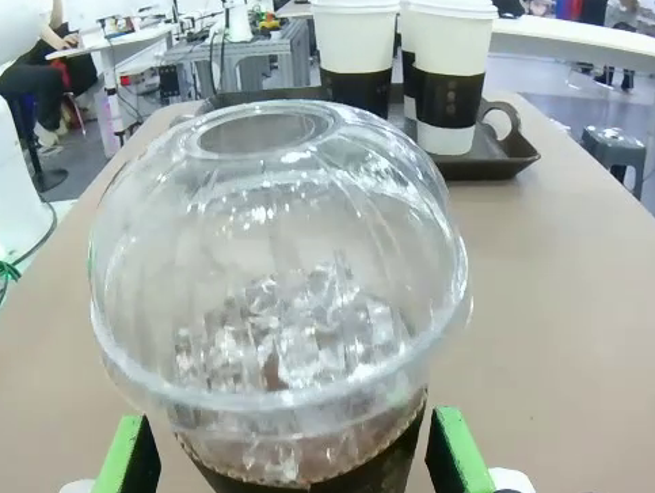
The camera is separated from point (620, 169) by two hundred one centimetres.
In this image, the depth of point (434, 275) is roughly nine centimetres.
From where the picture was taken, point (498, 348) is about twenty-nine centimetres away.
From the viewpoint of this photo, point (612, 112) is three hundred sixty-three centimetres away.
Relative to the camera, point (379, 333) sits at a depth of nine centimetres.
